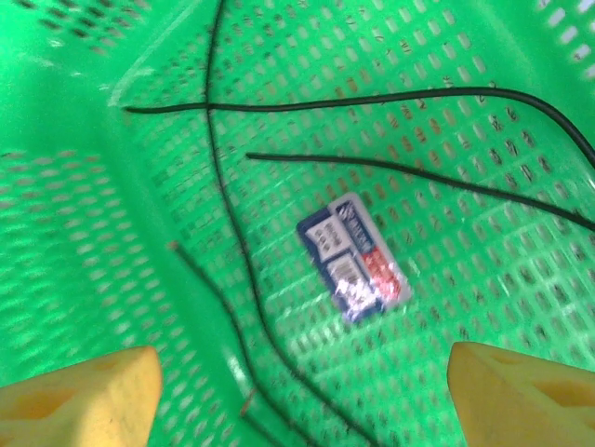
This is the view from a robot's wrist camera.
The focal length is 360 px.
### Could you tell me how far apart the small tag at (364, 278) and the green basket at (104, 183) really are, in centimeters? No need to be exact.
Close to 14 centimeters.

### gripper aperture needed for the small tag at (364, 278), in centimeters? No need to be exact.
About 3 centimeters.

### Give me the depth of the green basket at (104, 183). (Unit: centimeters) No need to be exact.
Around 19 centimeters.

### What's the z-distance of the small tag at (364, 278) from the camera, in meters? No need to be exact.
It's about 0.17 meters away.

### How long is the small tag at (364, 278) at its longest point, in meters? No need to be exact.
It measures roughly 0.05 meters.

